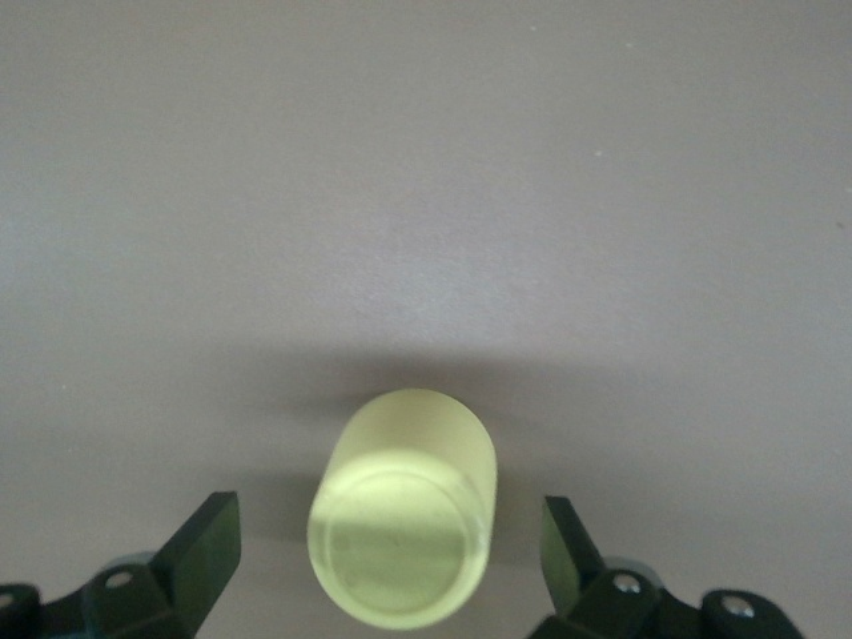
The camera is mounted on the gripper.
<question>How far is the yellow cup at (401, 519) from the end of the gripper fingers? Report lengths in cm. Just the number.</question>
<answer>0.8</answer>
